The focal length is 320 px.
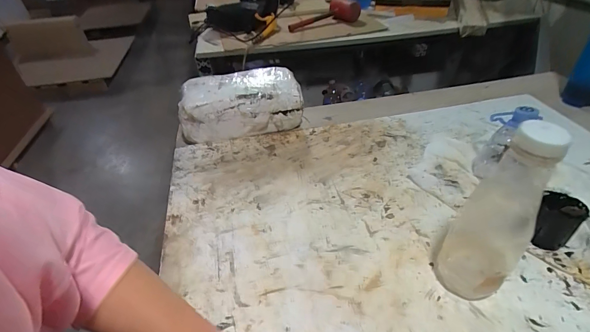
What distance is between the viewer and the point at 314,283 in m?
0.426

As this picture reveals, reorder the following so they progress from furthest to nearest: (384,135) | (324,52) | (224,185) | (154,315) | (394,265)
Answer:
(324,52), (384,135), (224,185), (394,265), (154,315)

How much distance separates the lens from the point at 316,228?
0.497 meters

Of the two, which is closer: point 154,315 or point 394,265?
point 154,315

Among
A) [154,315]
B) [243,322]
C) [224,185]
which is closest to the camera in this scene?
[154,315]

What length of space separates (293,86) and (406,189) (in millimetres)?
308

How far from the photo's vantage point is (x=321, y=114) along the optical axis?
2.565 ft

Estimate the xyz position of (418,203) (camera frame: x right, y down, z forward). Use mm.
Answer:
(203, 62, 531)

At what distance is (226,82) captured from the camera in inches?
27.57

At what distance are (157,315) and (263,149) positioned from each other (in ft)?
1.344

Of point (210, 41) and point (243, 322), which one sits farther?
point (210, 41)

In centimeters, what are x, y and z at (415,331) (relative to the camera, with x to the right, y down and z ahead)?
(13.9, 19.3, 37.4)

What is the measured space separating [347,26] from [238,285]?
144.9 centimetres

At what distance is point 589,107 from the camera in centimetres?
74.8

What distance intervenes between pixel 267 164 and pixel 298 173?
0.066 m

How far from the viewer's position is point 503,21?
52.80 inches

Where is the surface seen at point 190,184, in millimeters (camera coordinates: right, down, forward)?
(-192, 34, 590)

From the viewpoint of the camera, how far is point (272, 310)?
1.313ft

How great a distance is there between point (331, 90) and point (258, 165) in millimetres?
1271

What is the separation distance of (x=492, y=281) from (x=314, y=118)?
50.9cm

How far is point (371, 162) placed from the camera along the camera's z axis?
0.623m

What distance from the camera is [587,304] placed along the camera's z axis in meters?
0.395

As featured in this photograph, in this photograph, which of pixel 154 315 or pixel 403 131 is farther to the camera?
pixel 403 131
